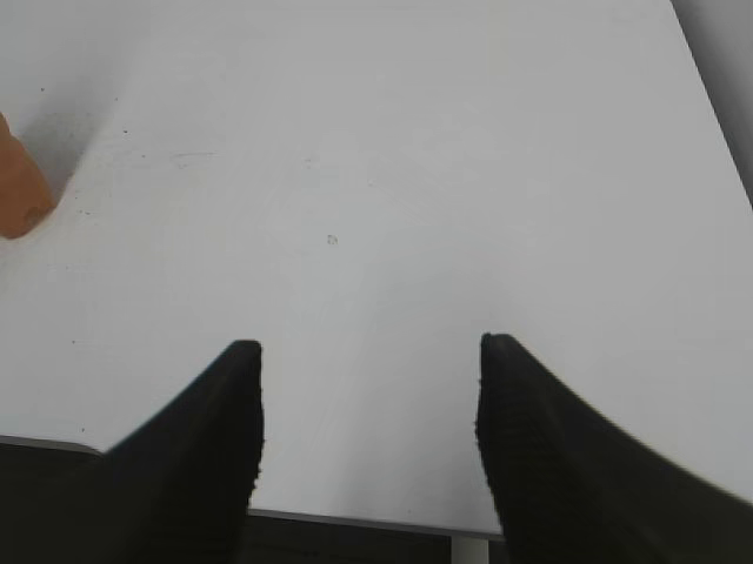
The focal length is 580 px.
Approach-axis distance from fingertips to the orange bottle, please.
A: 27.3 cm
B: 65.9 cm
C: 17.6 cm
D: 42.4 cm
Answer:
A
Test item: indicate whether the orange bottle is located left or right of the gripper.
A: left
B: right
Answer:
A
